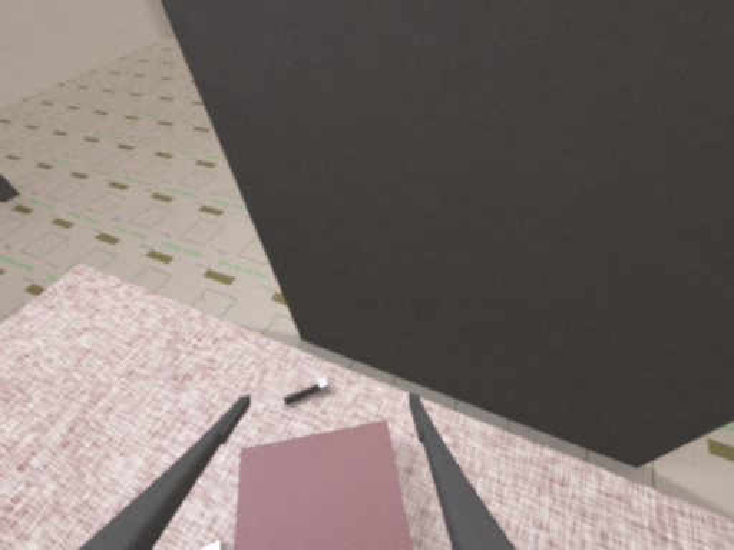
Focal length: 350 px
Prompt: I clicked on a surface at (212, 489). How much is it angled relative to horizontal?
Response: 0°

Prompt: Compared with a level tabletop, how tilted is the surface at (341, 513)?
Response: 0°

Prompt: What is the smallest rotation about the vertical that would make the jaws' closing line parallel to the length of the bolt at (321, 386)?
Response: 22°

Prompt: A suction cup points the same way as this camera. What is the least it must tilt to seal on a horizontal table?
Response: 42°

